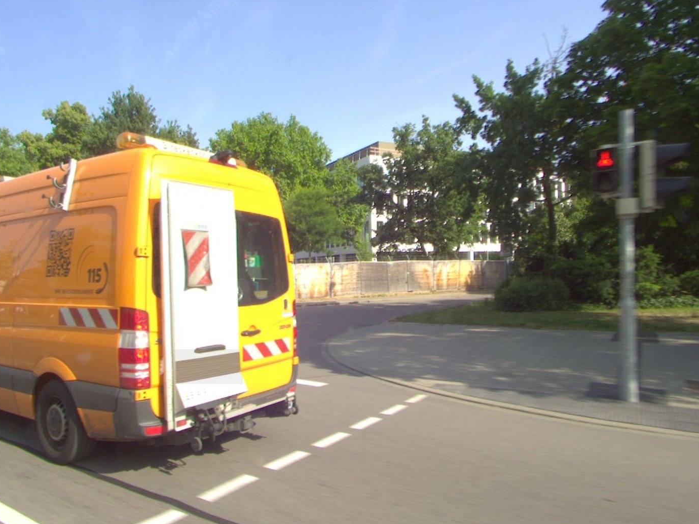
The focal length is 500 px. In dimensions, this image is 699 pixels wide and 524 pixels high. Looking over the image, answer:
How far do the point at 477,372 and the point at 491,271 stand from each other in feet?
106

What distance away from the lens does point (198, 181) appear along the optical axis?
12.9 ft

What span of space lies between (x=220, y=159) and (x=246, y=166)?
28cm

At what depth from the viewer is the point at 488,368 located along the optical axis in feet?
27.8

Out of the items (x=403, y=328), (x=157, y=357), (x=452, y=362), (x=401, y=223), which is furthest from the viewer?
(x=401, y=223)

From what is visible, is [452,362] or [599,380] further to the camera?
[452,362]

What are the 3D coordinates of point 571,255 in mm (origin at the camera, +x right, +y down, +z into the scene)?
(9572, -246, 21904)

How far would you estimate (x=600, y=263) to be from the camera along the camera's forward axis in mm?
18800

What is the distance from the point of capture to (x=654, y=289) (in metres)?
18.0

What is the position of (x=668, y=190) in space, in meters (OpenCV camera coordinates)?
(3.63, -0.78, 5.82)

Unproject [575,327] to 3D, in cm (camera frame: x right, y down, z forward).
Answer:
(653, 182, 1454)

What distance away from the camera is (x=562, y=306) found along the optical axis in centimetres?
1798

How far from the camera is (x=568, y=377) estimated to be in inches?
298

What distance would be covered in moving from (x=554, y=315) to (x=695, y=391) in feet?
34.1

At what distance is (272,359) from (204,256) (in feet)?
3.97

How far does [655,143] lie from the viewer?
5956 millimetres

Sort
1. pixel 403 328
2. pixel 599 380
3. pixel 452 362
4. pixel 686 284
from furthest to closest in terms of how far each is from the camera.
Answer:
pixel 686 284
pixel 403 328
pixel 452 362
pixel 599 380

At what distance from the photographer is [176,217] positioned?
355cm

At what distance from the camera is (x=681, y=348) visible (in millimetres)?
9975

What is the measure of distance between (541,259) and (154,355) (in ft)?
71.8

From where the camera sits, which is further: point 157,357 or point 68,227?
point 68,227

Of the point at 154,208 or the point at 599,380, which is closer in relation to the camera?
the point at 154,208

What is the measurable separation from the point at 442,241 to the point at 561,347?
89.2 ft
